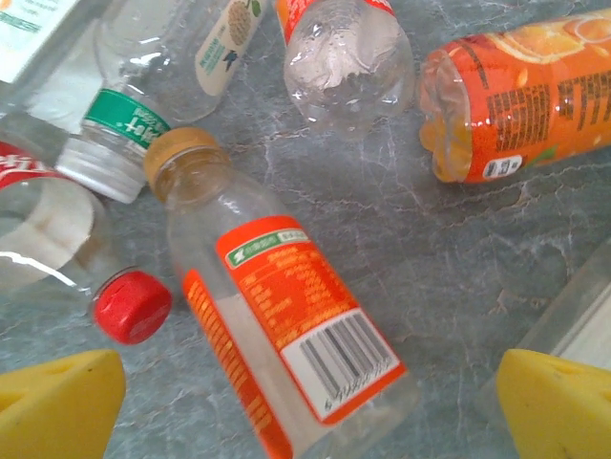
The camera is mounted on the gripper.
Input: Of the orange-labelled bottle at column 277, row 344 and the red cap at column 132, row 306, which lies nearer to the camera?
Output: orange-labelled bottle
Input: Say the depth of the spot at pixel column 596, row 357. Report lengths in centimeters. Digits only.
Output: 15.8
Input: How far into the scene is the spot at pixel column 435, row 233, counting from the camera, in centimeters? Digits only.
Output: 18.7
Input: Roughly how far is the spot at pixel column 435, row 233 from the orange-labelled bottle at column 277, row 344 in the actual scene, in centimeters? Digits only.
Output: 10.5
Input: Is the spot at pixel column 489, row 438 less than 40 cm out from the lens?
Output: yes
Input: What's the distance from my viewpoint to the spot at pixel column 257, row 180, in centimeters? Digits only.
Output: 21.1
